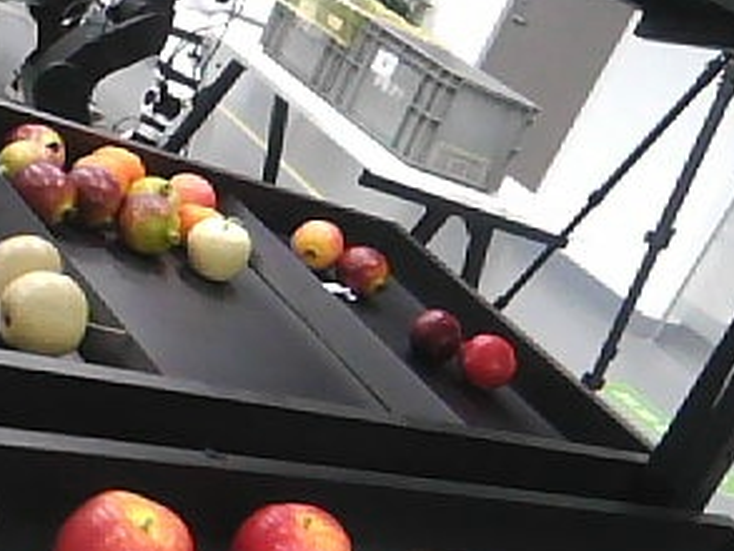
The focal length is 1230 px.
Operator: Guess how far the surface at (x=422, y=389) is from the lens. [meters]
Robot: It's 1.48 m away.
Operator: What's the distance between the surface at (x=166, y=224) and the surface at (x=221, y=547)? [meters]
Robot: Best guess: 0.64 m.
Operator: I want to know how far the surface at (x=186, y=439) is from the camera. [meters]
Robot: The camera is 1.12 m from the surface at (x=186, y=439).
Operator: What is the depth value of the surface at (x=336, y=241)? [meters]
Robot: Roughly 1.83 m from the viewpoint.
